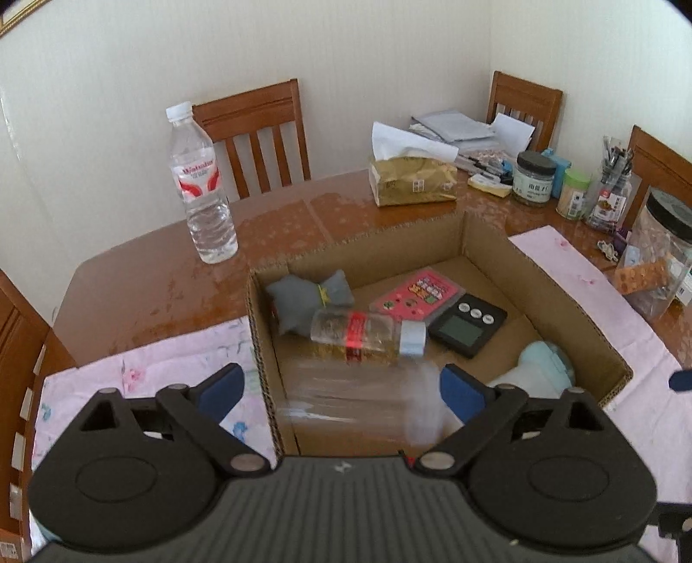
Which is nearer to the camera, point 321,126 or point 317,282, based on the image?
point 317,282

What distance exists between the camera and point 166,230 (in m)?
0.514

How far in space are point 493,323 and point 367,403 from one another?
13.6 centimetres

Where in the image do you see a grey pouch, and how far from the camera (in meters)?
(307, 299), 0.283 meters

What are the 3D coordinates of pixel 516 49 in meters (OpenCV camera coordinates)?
(0.748, -1.034, 0.933)

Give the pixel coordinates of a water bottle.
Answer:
[201, 186]

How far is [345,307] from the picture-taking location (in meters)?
0.286

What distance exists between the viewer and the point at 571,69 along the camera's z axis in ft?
2.435

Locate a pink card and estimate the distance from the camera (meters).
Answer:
(415, 295), 0.313 meters

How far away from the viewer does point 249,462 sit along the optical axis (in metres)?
0.059

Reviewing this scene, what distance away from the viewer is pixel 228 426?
25.3cm

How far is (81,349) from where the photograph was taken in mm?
329

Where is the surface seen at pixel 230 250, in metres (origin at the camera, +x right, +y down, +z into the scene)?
(-0.155, -0.055, 0.428)

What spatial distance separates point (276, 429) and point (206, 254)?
1.009 ft

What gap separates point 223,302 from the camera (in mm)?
369

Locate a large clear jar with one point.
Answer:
(662, 251)

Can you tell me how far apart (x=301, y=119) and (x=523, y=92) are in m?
0.923

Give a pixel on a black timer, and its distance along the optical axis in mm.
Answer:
[467,325], 278 mm

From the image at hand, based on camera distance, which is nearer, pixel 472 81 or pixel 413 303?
pixel 413 303

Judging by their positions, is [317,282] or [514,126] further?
[514,126]

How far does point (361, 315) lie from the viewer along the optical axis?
0.846 feet

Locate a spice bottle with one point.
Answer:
(363, 336)

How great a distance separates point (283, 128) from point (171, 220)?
0.559 m
